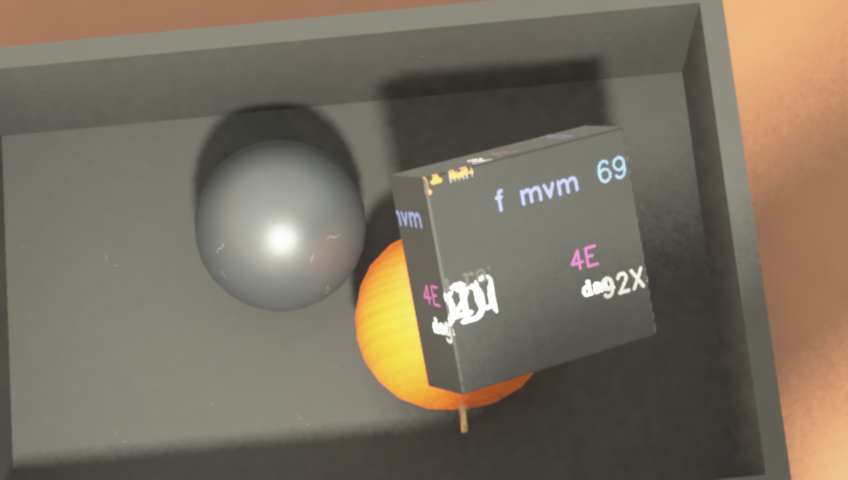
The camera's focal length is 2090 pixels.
Input: How far is point (596, 367) from me, looking through this camera?
[A] 83.0 centimeters
[B] 177.9 centimeters
Output: [A]
Input: Depth to the box at pixel (523, 257), please.
[A] 106.2 centimeters
[B] 73.7 centimeters
Output: [B]
Input: How much distance separates the camera from the ball at pixel (280, 225)?
[A] 120.2 centimeters
[B] 78.3 centimeters
Output: [B]
Input: Need depth of point (543, 420) from the camera.
[A] 39.2 centimeters
[B] 82.5 centimeters
Output: [B]
Input: From point (596, 367), how far is the box at pixel (523, 257)?
[A] 4.7 centimeters
[B] 7.2 centimeters
[C] 16.4 centimeters
[D] 10.8 centimeters
Output: [D]
